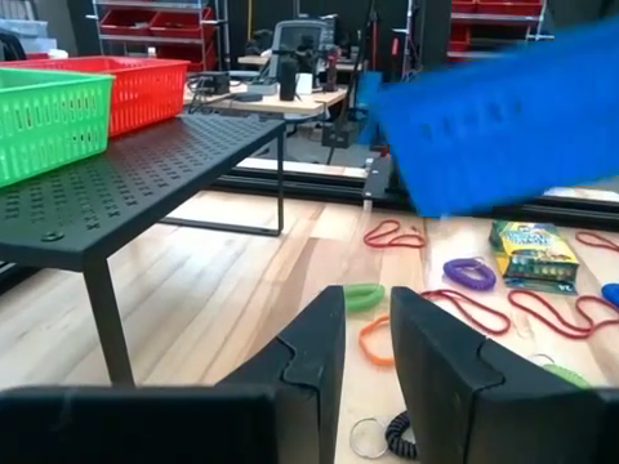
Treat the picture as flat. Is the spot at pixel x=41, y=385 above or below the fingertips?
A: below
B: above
A
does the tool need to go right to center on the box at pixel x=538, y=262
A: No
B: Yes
B
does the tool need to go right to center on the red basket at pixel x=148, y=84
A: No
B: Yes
A
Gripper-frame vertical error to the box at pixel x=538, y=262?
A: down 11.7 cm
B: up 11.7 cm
A
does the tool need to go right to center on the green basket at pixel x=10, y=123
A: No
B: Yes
A
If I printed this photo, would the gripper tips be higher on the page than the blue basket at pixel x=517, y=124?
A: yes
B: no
B
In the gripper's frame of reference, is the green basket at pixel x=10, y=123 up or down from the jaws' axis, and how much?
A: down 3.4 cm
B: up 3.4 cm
B
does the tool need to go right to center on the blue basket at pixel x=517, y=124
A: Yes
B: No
A
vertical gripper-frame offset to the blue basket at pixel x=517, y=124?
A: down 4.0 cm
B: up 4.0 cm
B
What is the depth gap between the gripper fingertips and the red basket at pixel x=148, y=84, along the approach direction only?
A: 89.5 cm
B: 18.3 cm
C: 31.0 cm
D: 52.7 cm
C
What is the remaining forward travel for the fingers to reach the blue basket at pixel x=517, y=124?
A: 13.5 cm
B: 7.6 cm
B
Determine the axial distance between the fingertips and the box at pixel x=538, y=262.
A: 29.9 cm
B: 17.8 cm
A
